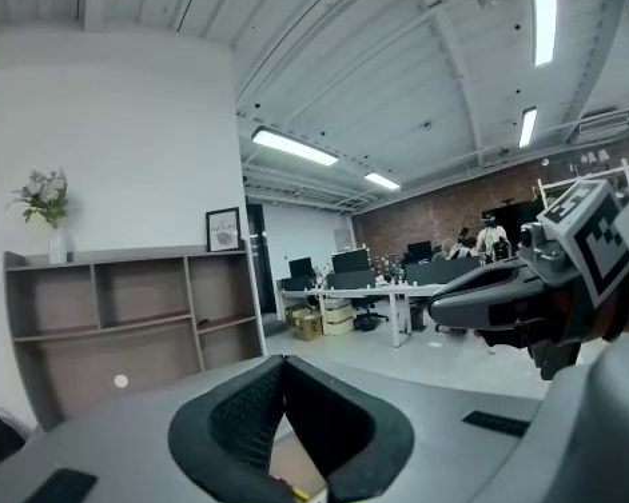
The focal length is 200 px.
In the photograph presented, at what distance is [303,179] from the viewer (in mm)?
3581

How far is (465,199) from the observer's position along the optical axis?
4316 millimetres

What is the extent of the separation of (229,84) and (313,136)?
5.822 feet

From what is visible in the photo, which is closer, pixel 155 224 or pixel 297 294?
pixel 155 224

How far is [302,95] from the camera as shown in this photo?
188.0 cm

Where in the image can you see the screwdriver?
(299, 491)

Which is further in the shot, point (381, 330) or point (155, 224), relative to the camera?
point (381, 330)

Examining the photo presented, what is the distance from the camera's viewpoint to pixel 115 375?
0.451 m

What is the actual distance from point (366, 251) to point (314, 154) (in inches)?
57.13

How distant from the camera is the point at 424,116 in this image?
246.4 centimetres

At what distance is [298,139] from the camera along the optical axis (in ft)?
6.688

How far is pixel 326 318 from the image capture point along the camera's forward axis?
332.0cm

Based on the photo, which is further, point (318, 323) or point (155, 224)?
point (318, 323)

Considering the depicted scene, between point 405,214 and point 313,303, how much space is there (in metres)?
3.404

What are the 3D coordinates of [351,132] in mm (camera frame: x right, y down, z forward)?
(574, -1702, 2706)

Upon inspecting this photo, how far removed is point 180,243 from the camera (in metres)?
0.739

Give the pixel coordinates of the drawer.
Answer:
(297,459)

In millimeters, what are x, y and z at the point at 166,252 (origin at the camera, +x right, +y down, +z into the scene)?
(-598, 1, 685)

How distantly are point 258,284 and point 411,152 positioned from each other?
391.7 centimetres
